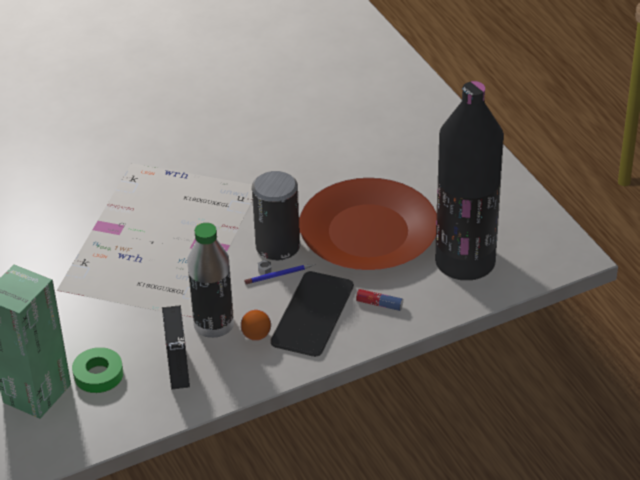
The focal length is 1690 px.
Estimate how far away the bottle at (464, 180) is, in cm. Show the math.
Physical size ≈ 8.5 cm
Edges: (438, 179), (500, 182)
Apparent size = sqrt((500 - 438)^2 + (182 - 179)^2) = 62 px
Distance = focal length * physical size / apparent size = 1690 * 8.5 / 62 = 231.7 cm
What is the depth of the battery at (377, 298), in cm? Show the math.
Physical size ≈ 6.7 cm
Edges: (356, 294), (402, 304)
Apparent size = sqrt((402 - 356)^2 + (304 - 294)^2) = 47 px
Distance = focal length * physical size / apparent size = 1690 * 6.7 / 47 = 240.9 cm
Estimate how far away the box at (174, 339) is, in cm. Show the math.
Physical size ≈ 11.2 cm
Edges: (171, 306), (180, 388)
Apparent size = sqrt((180 - 171)^2 + (388 - 306)^2) = 82 px
Distance = focal length * physical size / apparent size = 1690 * 11.2 / 82 = 230.8 cm
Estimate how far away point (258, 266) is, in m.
2.440
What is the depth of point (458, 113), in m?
2.265
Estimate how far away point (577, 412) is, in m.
3.263
